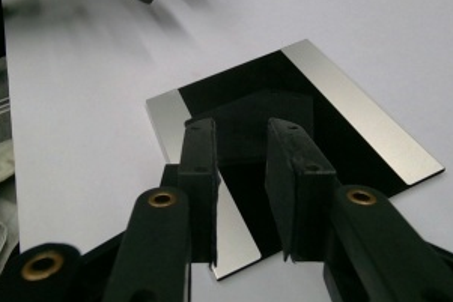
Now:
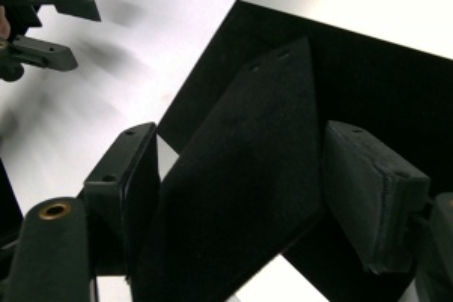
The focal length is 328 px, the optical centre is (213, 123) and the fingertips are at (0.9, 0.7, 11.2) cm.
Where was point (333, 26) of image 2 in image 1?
[329, 101]
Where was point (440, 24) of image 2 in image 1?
[380, 134]
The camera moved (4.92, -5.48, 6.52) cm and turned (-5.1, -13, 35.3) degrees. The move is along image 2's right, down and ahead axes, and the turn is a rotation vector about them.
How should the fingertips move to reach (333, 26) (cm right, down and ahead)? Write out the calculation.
Same point in image 1: (329, 101)
Lens distortion: small
Without the rotation = (329, 101) rotated by (5.1, 13, -35.3) degrees = (370, -26)
Shift in y = -26 − 26 = -52 px
Pixels from centre = -26 − 123 = -149 px
Depth = (focal length × move down − pixels from centre × move ahead) ÷ shift = (328 × (-5.48) − (-149) × 6.52) ÷ (-52) = (-1797.44 − (-971.48)) ÷ (-52) = -825.96 ÷ (-52) = 15.9 cm
Right of the camera = (x − centre x) × depth ÷ focal length = (333 − 213) × 15.9 ÷ 328 = 5.8 cm
Down from the camera = (y − centre y) × depth ÷ focal length = (26 − 123) × 15.9 ÷ 328 = -4.7 cm
Offset = (right, down, depth) − fingertips = (5.8, -4.7, 15.9) − (0.9, 0.7, 11.2) = (4.9, -5.4, 4.7) cm
Between the fingers? no
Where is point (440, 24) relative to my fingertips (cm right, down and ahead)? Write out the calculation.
Same point in image 1: (380, 134)
Lens distortion: small
Without the rotation = (380, 134) rotated by (5.1, 13, -35.3) degrees = (447, -35)
Shift in y = -35 − 24 = -59 px
Pixels from centre = -35 − 123 = -158 px
Depth = (focal length × move down − pixels from centre × move ahead) ÷ shift = (328 × (-5.48) − (-158) × 6.52) ÷ (-59) = (-1797.44 − (-1030.16)) ÷ (-59) = -767.28 ÷ (-59) = 13.0 cm
Right of the camera = (x − centre x) × depth ÷ focal length = (440 − 213) × 13.0 ÷ 328 = 9.0 cm
Down from the camera = (y − centre y) × depth ÷ focal length = (24 − 123) × 13.0 ÷ 328 = -3.9 cm
Offset = (right, down, depth) − fingertips = (9.0, -3.9, 13.0) − (0.9, 0.7, 11.2) = (8.1, -4.6, 1.8) cm
Between the fingers? no
